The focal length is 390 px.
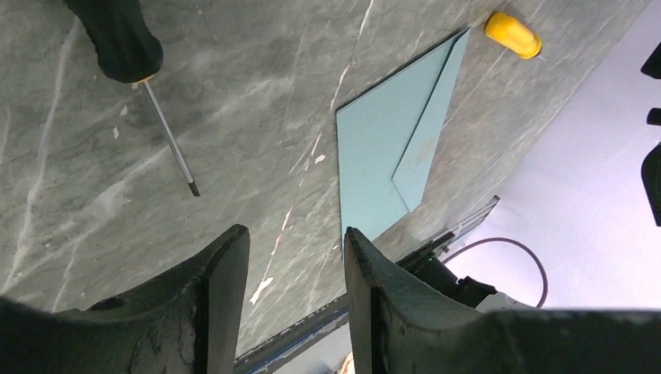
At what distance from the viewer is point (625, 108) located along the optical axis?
2.150 feet

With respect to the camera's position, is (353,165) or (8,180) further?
(353,165)

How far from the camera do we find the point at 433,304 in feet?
0.256

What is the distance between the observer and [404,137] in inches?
11.31

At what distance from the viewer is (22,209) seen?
128mm

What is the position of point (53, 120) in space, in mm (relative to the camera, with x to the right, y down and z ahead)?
(-86, -21, 116)

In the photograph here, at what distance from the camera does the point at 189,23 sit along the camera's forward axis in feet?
0.411

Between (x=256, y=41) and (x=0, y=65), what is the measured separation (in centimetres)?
8.2

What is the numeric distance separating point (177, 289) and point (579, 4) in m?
0.435

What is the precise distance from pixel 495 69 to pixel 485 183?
13.13 inches

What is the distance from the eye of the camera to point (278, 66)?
0.165 m

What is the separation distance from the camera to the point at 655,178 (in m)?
0.238

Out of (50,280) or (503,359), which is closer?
(503,359)

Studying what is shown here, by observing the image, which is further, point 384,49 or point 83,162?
point 384,49

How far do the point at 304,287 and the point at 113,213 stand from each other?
247mm

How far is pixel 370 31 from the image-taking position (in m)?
0.191

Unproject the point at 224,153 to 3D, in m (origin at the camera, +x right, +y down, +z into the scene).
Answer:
(-0.049, -0.016, 0.178)

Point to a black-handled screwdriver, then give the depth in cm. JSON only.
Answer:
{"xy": [108, 18], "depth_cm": 9.2}
